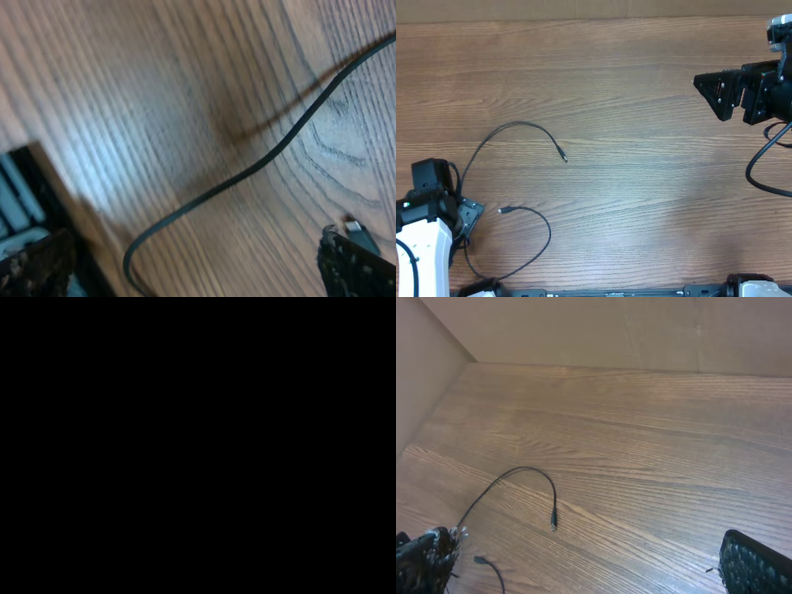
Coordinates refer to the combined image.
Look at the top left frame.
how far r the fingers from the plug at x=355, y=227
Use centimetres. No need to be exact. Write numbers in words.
Thirteen centimetres.
